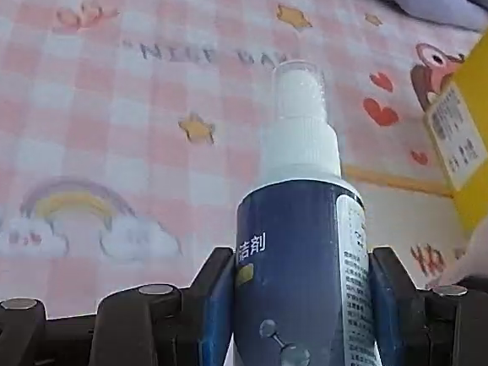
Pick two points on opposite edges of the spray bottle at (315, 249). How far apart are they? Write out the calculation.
Physical size ~ 2.7 cm
Edges: (234, 249), (365, 250)
Size in pixels = sqrt((365 - 234)**2 + (250 - 249)**2) = 131 px
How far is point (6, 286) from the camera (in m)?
0.275
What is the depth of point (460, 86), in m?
0.520
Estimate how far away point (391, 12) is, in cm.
69.3
